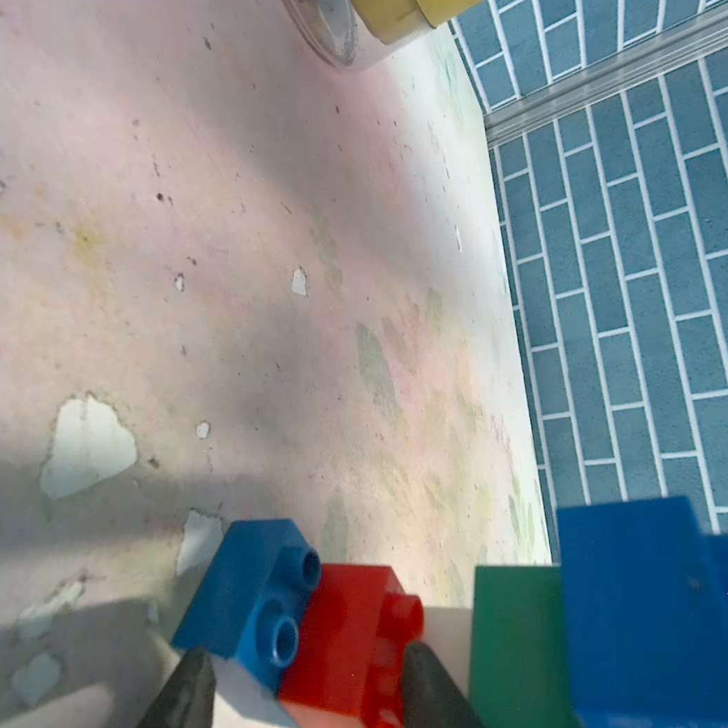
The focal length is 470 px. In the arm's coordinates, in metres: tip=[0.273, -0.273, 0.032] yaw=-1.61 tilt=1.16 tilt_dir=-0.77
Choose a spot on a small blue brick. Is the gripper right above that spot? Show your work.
Small blue brick: pixel (252, 597)
Where the gripper would land: (306, 651)
Error right in the image ≈ -0.008 m
Error up in the image ≈ 0.010 m
Image right, in the arm's axes = (cos(yaw), sin(yaw)) = (cos(-1.61), sin(-1.61)) = (-0.039, -0.999)
Image up, in the arm's axes = (-sin(yaw), cos(yaw)) = (0.999, -0.039)
Move = error right × image right + error up × image up = -0.008 × (-0.039, -0.999) + 0.010 × (0.999, -0.039) = (0.010, 0.008) m
Goal = tip + move = (0.273, -0.273) + (0.010, 0.008) = (0.283, -0.265) m
Distance to move = √(0.010² + 0.008²) = 0.013 m
Lined up (within 0.02 m)? 0.013 < 0.02, so yes
